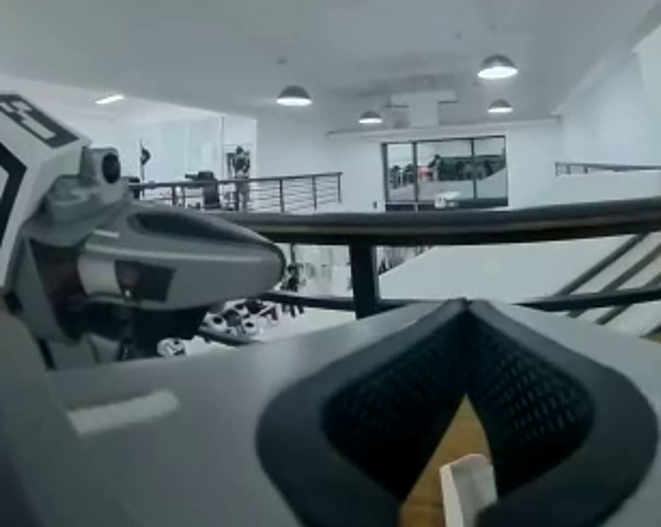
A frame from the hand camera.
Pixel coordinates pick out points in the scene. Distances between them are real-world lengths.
Pixel 616,9 lies at a distance from pixel 371,18 of about 325 cm.
Pixel 218,63 lies at a distance from pixel 250,248 of about 574 cm.
Pixel 647,297 lies at a distance from pixel 606,233 of about 20 cm.
Measured from the camera, pixel 647,297 is 54 cm away.
Given pixel 250,248 and pixel 218,63, the farther one from the lens is pixel 218,63.
Along the camera's viewing axis, pixel 616,9 is 136 cm out.
